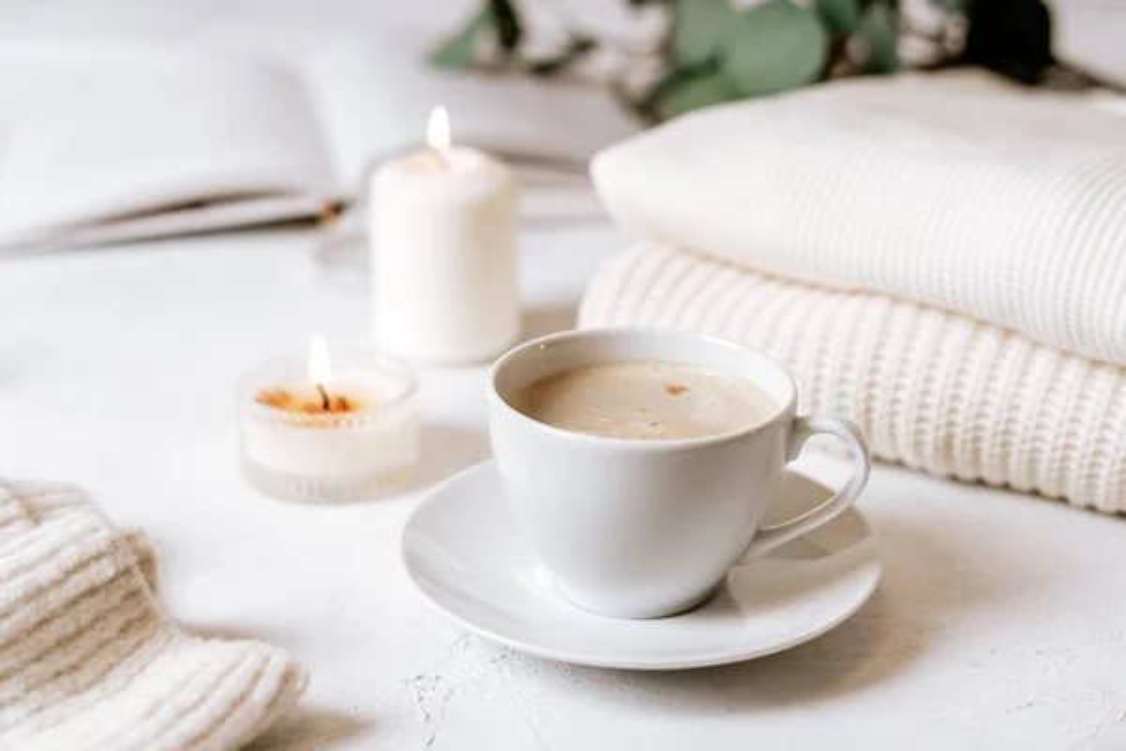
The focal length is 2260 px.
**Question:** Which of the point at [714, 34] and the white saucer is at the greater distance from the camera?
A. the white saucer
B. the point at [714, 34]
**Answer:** B

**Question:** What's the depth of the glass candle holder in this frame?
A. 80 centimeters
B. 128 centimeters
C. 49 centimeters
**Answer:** A

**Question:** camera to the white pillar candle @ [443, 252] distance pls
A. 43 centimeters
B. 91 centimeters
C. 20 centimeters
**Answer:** B

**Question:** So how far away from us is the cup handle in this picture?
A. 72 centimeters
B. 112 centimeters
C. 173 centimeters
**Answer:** A

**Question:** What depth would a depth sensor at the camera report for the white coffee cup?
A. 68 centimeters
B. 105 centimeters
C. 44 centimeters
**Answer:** A

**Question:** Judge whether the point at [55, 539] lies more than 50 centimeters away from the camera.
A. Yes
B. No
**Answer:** A

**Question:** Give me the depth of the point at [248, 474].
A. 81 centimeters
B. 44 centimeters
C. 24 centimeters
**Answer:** A

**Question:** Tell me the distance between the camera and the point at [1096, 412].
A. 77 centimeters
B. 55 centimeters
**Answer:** A

